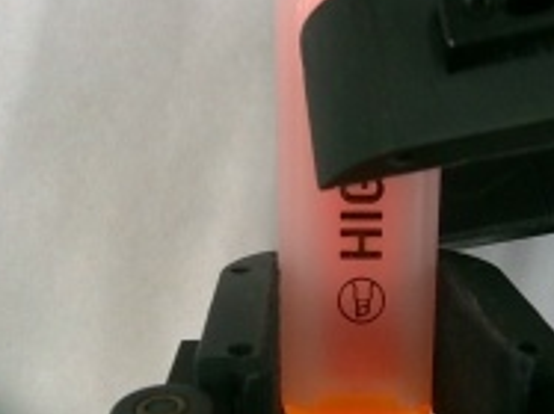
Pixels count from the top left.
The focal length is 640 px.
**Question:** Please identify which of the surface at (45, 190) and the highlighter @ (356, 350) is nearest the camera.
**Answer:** highlighter @ (356, 350)

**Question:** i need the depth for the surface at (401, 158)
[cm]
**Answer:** 6.2

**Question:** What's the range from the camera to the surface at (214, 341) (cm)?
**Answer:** 7.1

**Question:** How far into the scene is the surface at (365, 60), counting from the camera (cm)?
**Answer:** 6.3

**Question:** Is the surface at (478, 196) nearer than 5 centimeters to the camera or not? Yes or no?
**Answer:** no

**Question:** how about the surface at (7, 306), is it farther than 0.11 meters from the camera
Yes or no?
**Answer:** yes

